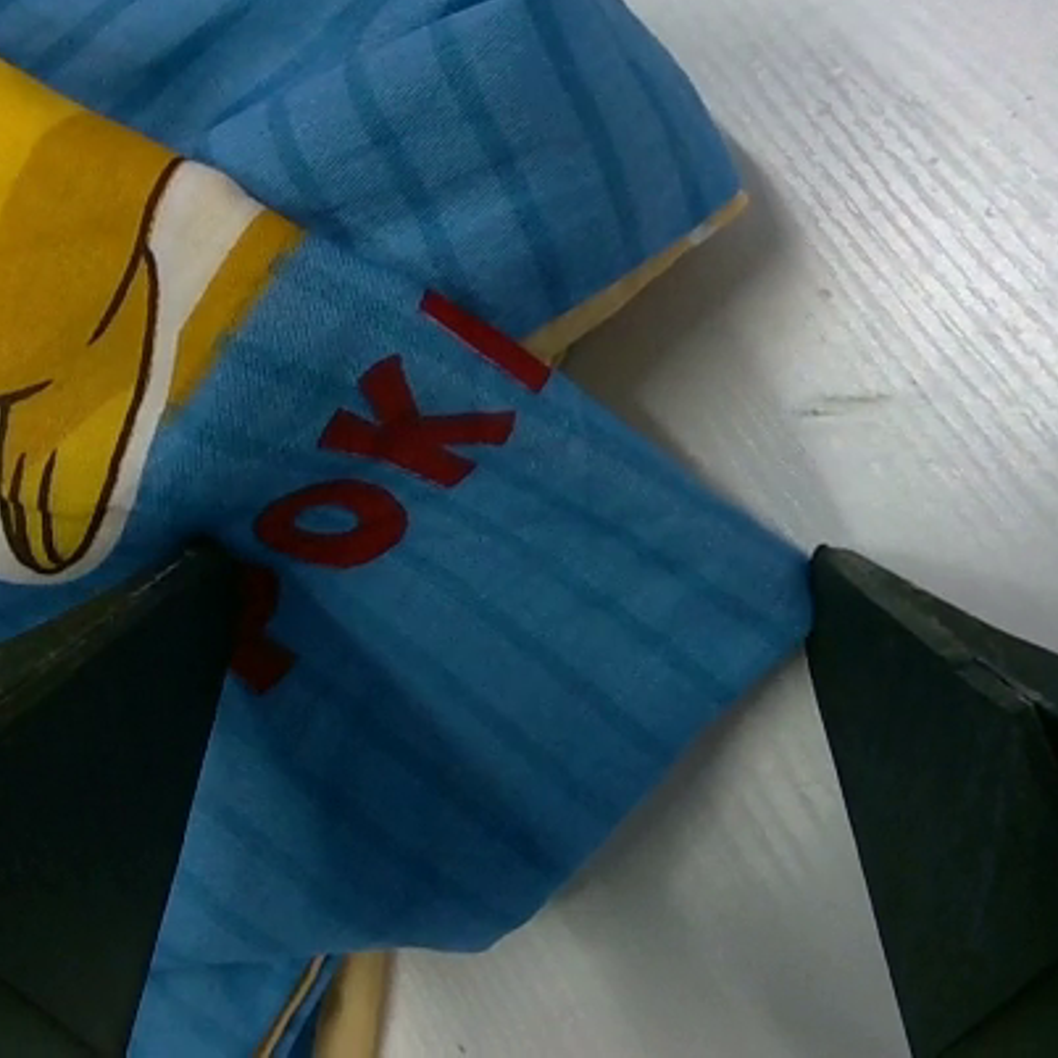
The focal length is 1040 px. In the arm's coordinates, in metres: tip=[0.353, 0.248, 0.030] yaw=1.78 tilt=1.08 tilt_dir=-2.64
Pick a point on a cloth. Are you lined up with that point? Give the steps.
Cloth: pixel (127, 222)
Going straight down, the gripper lands at: (512, 567)
Error right in the picture ≈ -0.025 m
Error up in the picture ≈ 0.041 m
Picture right, in the arm's axes = (cos(yaw), sin(yaw)) = (cos(1.78), sin(1.78)) = (-0.208, 0.978)
Picture up, in the arm's axes = (-sin(yaw), cos(yaw)) = (-0.978, -0.208)
Move = error right × picture right + error up × picture up = -0.025 × (-0.208, 0.978) + 0.041 × (-0.978, -0.208) = (-0.035, -0.033) m
Target = tip + move = (0.353, 0.248) + (-0.035, -0.033) = (0.318, 0.215) m
Length of the move = √((-0.035)² + (-0.033)²) = 0.048 m
Lined up (within 0.02 m)? 0.048 ≥ 0.02, so no
